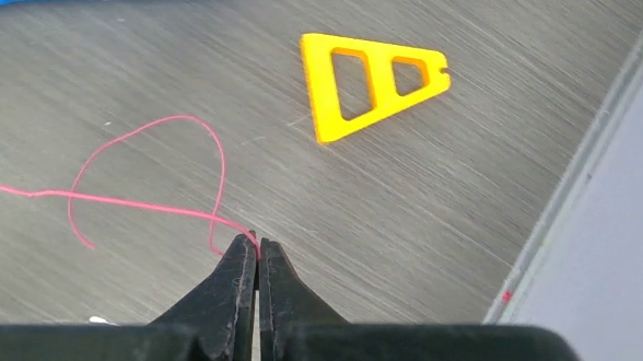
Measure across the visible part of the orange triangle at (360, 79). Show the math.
Physical size ≈ 12.9 cm
Edge pixels: (308, 89), (447, 64)
Size in the image = √((447 − 308)² + (89 − 64)²) = 141 px
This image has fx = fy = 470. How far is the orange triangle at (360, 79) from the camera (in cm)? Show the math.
Depth = focal length × physical size / size in the image = 470 × 12.9 / 141 = 43.0 cm
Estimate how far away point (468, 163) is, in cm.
43.4
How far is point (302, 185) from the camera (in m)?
0.415
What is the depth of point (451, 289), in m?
0.424
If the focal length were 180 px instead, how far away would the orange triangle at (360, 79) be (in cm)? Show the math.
Depth = focal length × physical size / size in the image = 180 × 12.9 / 141 = 16.5 cm
